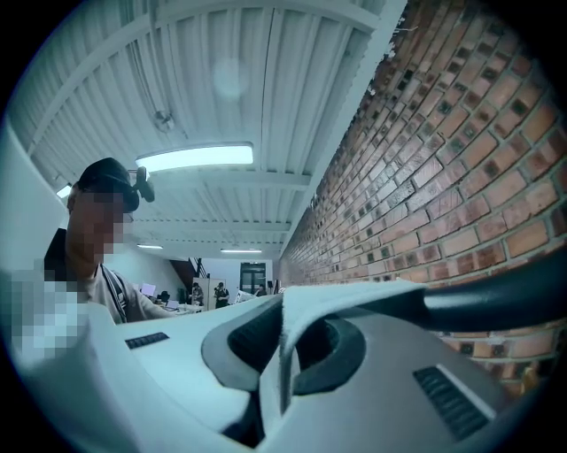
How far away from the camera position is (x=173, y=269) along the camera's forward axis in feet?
17.945

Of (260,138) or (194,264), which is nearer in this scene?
(260,138)

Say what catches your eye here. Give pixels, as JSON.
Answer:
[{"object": "rail", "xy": [500, 302]}]

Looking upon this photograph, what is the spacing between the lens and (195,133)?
102.6 centimetres

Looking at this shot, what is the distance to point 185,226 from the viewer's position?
277.5 cm

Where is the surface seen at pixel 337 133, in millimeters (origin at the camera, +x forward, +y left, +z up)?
(866, -390, 748)

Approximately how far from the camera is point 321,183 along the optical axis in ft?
3.993

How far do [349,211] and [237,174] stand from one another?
4.691 ft

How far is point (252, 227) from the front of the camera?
9.854 feet

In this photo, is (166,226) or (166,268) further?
(166,268)

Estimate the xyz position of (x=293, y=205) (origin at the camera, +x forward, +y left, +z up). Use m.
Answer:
(2.439, -0.129, 0.441)

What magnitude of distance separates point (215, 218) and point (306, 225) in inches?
82.30

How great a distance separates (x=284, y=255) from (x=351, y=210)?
2.883 meters

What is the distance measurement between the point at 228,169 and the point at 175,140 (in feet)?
2.349

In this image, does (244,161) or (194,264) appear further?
(194,264)

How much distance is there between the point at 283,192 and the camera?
207.8cm

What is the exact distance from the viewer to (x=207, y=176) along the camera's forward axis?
1512mm

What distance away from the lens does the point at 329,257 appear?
1.041m
